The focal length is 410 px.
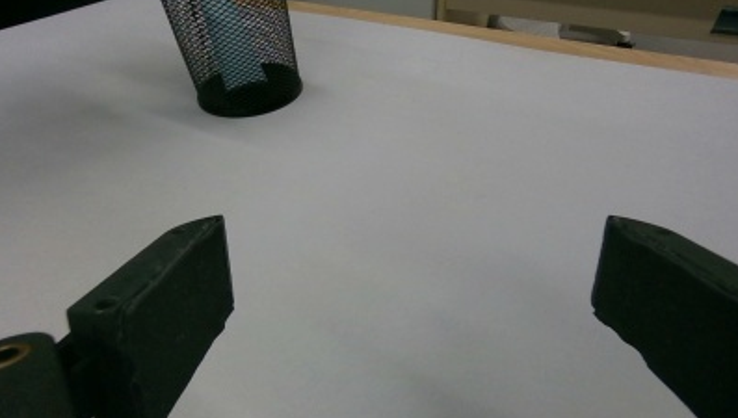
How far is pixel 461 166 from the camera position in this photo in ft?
0.796

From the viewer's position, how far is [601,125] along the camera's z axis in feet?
0.884

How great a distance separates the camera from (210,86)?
0.287 meters

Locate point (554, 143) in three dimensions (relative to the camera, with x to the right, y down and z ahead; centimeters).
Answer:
(11.9, -4.2, 25.5)

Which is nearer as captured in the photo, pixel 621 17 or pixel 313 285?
pixel 313 285

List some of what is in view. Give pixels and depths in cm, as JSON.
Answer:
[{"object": "cup", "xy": [237, 39], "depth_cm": 26.6}]

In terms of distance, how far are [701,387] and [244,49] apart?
28.2cm

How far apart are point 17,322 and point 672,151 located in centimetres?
35.5

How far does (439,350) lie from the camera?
0.515 feet

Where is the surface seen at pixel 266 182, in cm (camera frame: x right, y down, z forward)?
(-6.0, -1.5, 24.0)

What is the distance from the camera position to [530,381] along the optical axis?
0.479ft

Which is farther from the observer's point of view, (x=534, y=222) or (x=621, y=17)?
(x=621, y=17)

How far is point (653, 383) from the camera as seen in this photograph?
0.143 m

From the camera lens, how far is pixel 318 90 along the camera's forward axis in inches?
12.81

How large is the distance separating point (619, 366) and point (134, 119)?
336 mm

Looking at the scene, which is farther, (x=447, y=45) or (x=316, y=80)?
(x=447, y=45)

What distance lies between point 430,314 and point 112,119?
0.282 m

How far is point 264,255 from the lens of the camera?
0.197 m
